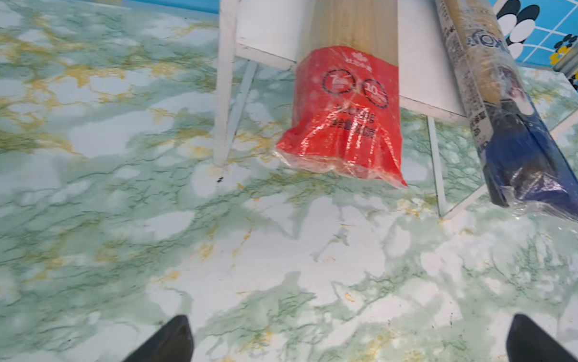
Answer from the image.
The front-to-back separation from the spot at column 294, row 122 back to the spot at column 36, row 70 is 19.3 centimetres.
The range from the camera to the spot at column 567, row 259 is 39.7 centimetres.
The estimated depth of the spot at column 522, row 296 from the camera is 36.1 centimetres.
